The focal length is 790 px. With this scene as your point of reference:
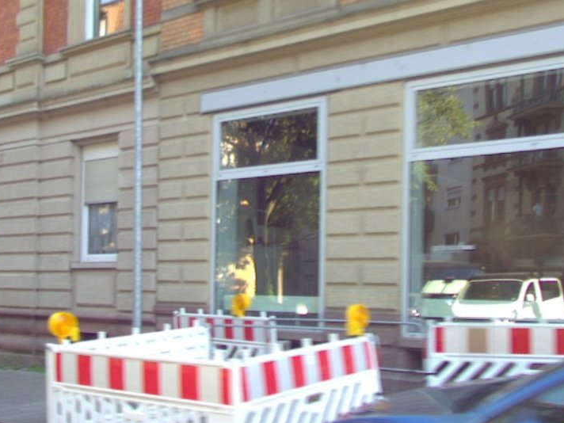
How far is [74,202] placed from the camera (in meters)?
13.2

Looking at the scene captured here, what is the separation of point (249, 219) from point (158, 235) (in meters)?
2.02

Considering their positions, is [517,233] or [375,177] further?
[517,233]

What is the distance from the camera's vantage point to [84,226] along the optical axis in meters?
13.2

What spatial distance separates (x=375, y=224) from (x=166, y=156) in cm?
363

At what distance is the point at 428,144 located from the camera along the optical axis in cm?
878

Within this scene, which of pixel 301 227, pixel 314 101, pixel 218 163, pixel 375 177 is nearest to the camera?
pixel 375 177

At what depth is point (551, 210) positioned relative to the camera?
1396 cm

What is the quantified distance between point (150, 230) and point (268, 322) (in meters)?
3.29

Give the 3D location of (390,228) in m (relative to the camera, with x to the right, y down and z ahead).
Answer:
(1.26, 0.21, 9.76)

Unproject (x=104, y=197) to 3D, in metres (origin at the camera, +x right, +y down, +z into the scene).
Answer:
(-2.95, -0.23, 12.95)

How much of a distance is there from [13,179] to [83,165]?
154 centimetres

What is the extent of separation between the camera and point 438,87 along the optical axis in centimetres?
963

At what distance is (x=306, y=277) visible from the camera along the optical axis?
13985mm

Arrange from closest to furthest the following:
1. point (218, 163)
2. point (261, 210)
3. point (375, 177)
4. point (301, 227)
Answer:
point (375, 177), point (218, 163), point (261, 210), point (301, 227)

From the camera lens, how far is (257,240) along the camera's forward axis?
12957mm

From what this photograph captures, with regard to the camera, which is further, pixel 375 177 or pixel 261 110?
pixel 261 110

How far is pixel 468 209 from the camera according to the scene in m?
16.1

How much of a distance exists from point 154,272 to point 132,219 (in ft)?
3.05

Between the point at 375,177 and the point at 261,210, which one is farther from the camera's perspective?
the point at 261,210

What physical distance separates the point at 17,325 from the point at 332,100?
274 inches

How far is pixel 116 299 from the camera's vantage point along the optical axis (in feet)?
40.6

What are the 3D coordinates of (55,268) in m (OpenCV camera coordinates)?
(-3.87, 0.93, 13.13)
